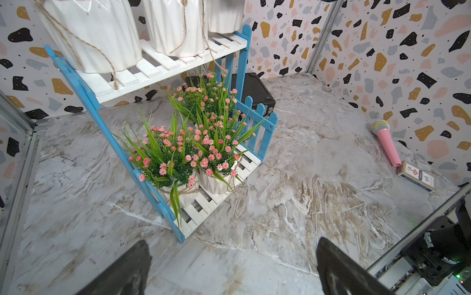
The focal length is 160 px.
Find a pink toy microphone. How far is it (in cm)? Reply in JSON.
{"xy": [380, 129], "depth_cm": 60.4}
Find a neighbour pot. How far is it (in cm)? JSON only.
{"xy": [100, 22], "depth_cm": 17.4}
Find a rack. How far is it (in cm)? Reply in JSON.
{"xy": [95, 91], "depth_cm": 18.5}
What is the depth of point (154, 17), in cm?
21.4
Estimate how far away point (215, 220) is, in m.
0.38
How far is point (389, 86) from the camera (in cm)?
64.7
